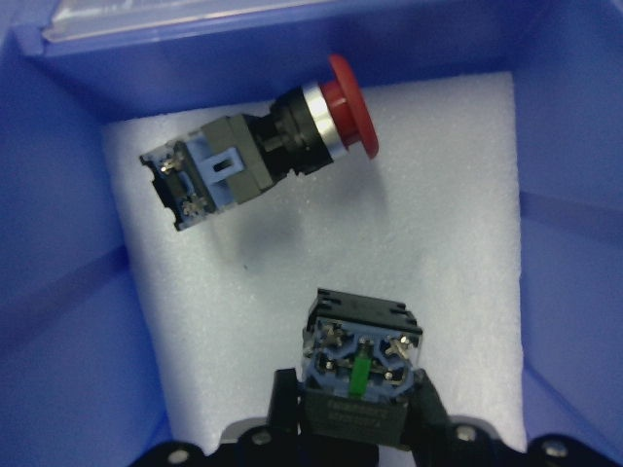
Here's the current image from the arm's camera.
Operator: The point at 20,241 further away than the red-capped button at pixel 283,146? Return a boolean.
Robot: false
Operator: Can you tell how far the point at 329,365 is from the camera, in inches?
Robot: 5.5 inches
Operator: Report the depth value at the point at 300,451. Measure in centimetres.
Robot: 14.3 centimetres
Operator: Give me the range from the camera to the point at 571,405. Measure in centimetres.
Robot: 17.5 centimetres
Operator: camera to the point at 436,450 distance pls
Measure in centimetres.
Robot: 11.4 centimetres
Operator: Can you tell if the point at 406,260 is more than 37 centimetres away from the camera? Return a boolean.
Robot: false
